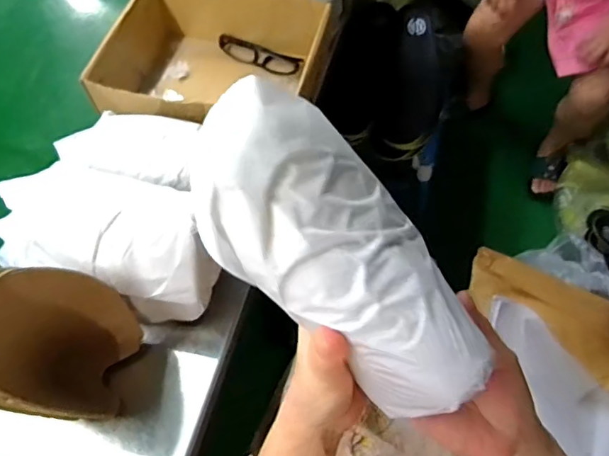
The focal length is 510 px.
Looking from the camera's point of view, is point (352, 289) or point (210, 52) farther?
point (210, 52)

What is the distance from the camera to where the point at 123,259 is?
1.537 feet

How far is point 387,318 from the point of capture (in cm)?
27.2

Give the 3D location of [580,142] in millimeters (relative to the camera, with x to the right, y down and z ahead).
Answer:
(750, -232, 1389)

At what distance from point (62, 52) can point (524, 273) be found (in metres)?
0.83

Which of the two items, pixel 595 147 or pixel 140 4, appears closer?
pixel 140 4

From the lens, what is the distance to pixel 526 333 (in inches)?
31.90

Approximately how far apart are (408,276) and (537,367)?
634 mm

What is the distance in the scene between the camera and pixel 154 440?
497 millimetres

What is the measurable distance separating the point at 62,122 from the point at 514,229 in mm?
1142

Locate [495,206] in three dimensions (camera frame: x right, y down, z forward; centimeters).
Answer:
(54.3, -6.1, 144.9)

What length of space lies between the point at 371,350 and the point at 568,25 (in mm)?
1165

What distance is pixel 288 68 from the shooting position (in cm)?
73.2

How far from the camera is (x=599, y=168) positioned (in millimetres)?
1323

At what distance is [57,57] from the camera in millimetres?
826

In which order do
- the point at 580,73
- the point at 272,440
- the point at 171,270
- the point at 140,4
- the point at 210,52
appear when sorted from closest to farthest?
the point at 272,440 < the point at 171,270 < the point at 140,4 < the point at 210,52 < the point at 580,73

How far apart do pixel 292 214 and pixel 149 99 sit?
395 mm

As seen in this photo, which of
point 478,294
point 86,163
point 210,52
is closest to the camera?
point 86,163

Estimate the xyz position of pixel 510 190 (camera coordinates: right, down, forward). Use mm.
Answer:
(588, -106, 1462)

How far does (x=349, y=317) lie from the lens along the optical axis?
27.7 cm

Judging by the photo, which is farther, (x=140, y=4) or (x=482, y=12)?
(x=482, y=12)

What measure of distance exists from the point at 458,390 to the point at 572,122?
1187 mm

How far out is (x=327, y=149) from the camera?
29.5 centimetres
